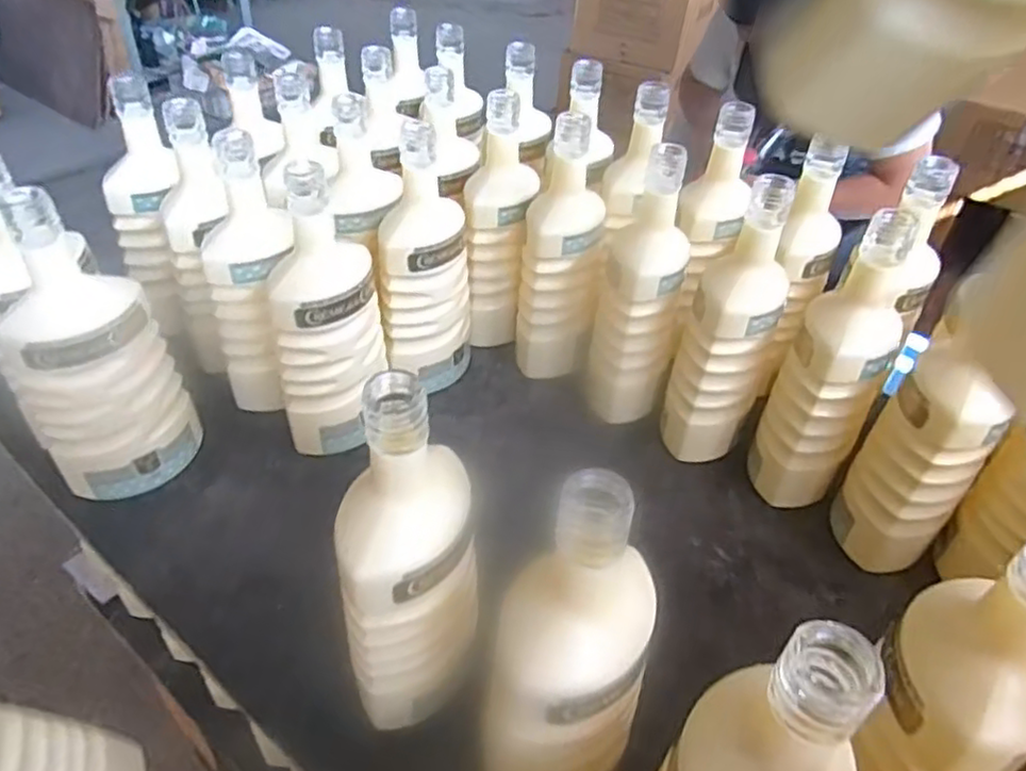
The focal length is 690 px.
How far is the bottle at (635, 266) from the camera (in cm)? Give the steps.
Edge pixels: (667, 142), (614, 424)
Real size ≈ 25.6 cm
Size in the image = √((667 - 614)² + (424 - 142)²) = 287 px
Distance = focal length × real size / size in the image = 690 × 25.6 / 287 = 61.5 cm
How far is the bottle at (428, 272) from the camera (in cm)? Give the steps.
Edge pixels: (412, 118), (432, 393)
Real size ≈ 25.9 cm
Size in the image = √((432 - 412)² + (393 - 118)²) = 276 px
Distance = focal length × real size / size in the image = 690 × 25.9 / 276 = 64.8 cm
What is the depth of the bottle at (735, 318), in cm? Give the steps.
Edge pixels: (778, 176), (690, 463)
Real size ≈ 25.4 cm
Size in the image = √((778 - 690)² + (463 - 176)²) = 300 px
Distance = focal length × real size / size in the image = 690 × 25.4 / 300 = 58.4 cm
